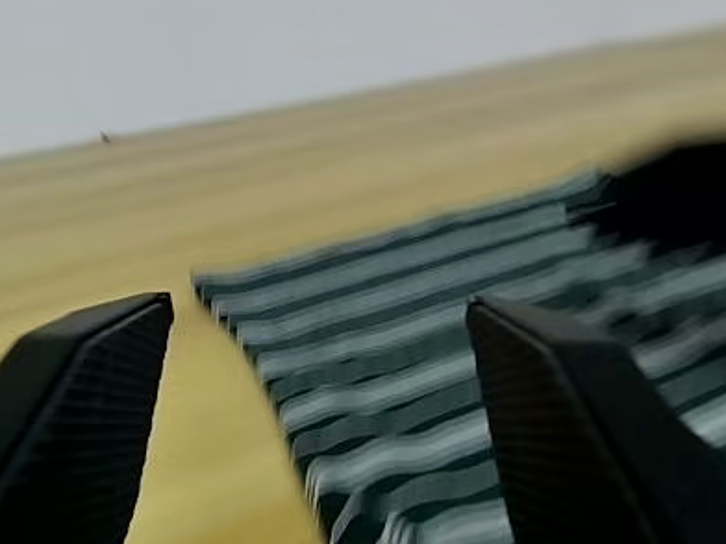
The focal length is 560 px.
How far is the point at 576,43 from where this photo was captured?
0.73 metres

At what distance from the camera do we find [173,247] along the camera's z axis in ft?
1.27

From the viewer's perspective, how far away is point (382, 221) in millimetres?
407

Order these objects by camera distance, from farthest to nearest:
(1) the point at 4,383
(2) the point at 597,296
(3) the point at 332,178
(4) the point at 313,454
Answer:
1. (3) the point at 332,178
2. (2) the point at 597,296
3. (4) the point at 313,454
4. (1) the point at 4,383

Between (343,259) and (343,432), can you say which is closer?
(343,432)

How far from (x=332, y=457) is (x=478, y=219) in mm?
228

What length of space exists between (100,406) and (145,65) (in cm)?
55.6

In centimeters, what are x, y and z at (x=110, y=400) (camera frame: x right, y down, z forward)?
(-3.4, 1.8, 7.4)

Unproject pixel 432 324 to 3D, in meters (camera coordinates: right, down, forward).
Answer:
(0.036, 0.028, 0.306)

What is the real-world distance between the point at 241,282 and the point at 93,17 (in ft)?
1.14

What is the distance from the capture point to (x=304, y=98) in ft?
2.04

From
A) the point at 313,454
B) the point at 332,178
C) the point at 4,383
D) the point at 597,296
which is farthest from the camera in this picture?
the point at 332,178

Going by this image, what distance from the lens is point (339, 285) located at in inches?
13.42

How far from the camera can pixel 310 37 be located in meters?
0.60

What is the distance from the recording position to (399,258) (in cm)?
36.4

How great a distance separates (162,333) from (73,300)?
0.922 ft

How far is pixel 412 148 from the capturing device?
1.725ft

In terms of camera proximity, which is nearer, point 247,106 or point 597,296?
point 597,296

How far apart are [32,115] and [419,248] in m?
0.42

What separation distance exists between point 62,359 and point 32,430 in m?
0.01

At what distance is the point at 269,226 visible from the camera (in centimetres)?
40.8

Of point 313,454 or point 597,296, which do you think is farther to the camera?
point 597,296

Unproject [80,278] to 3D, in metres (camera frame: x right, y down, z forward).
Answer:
(-0.189, 0.005, 0.357)
